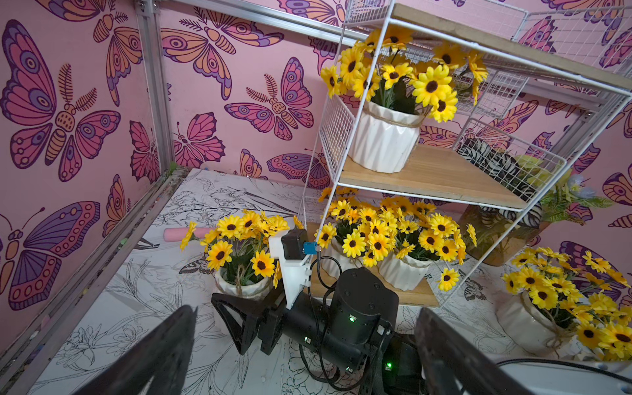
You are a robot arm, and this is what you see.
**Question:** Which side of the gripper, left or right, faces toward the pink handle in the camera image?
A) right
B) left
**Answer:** B

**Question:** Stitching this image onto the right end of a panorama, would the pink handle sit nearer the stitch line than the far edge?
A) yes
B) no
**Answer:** A

